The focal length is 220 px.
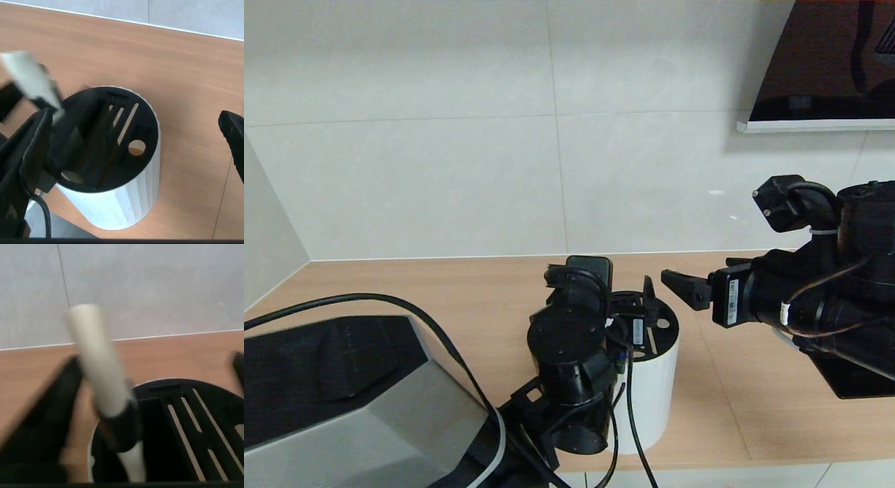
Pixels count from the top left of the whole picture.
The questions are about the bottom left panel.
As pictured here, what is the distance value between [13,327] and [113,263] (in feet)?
1.04

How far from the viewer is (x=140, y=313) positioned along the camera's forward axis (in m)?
0.66

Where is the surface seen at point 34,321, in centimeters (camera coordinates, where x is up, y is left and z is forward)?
(12.0, 23.3, 62.2)

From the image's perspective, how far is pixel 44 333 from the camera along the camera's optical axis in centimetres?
64.9

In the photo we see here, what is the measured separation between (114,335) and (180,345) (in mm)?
206

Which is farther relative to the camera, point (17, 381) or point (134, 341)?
point (134, 341)

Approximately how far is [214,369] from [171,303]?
0.23 m

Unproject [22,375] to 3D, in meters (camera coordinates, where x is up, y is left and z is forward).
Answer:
(-0.023, 0.234, 0.546)

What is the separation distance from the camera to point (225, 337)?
2.288 ft

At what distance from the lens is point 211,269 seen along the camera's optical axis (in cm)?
60.1

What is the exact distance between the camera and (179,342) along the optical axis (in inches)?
26.78

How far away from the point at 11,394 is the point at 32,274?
0.29 metres

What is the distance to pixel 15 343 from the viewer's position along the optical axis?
0.65 m

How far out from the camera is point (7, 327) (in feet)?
2.03

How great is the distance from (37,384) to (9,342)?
0.658 ft

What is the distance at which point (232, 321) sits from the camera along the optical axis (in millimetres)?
717

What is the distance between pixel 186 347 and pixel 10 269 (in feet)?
1.64

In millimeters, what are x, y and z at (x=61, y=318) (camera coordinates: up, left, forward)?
(132, 163, 627)

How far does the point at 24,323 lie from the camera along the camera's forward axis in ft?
2.04
